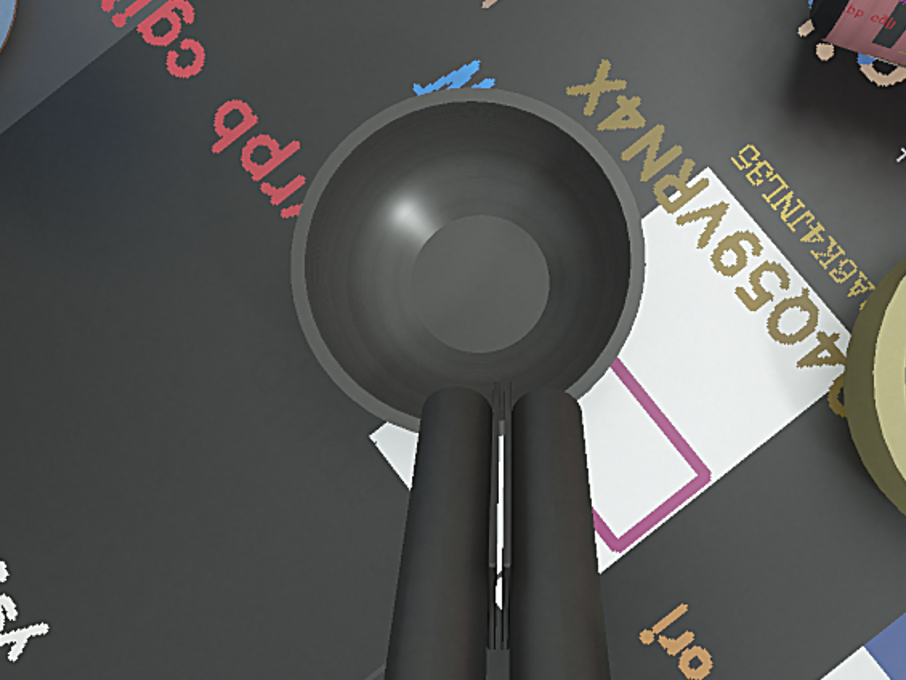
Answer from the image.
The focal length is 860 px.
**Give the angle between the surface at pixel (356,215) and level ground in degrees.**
56 degrees

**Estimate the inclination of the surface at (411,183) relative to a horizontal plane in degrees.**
43 degrees

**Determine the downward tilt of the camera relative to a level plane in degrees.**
80 degrees

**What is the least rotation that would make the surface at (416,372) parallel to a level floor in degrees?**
40 degrees

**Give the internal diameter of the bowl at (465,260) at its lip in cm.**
8.0 centimetres

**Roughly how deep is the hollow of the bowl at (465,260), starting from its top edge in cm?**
3.1 centimetres

